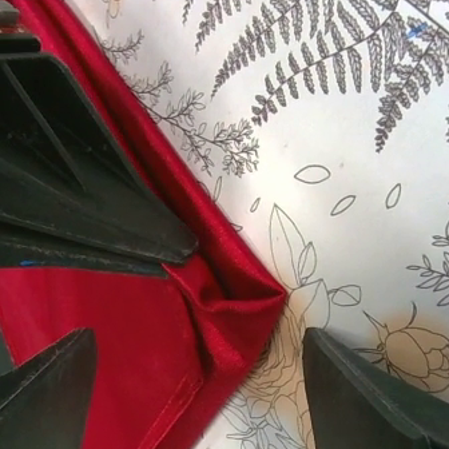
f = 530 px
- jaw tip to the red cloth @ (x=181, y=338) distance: 0.05 metres
